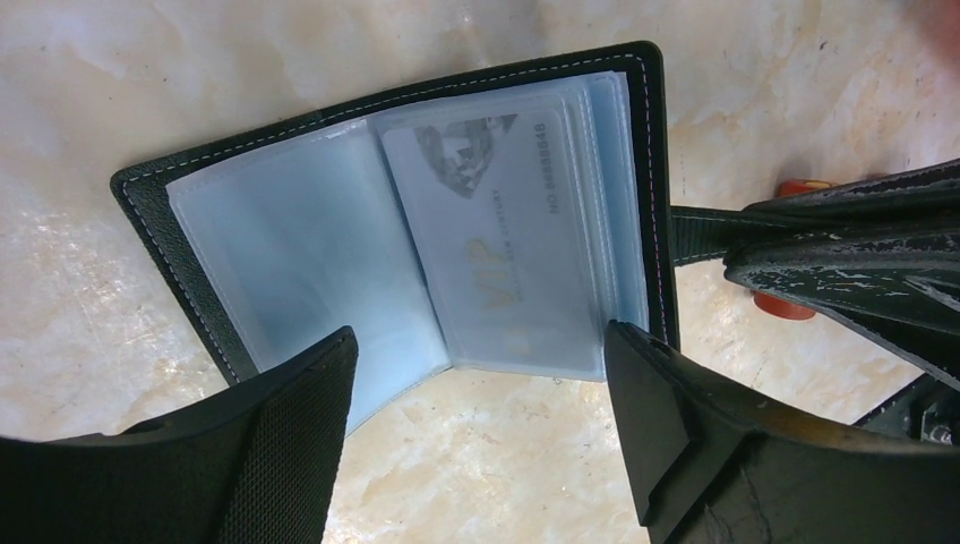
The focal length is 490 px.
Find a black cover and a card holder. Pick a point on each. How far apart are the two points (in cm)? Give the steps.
Black cover: pixel (138, 184), depth ≈ 12.9 cm
Card holder: pixel (435, 215), depth ≈ 14.7 cm
Gap across the image ≈ 7.8 cm
Depth gap = 14.7 - 12.9 = 1.8 cm
Total distance = √(gap across the image² + depth gap²) = √(7.8² + 1.8²) = 8.0 cm
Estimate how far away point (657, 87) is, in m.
0.11
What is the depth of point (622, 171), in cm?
12.0
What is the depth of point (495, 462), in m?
0.22
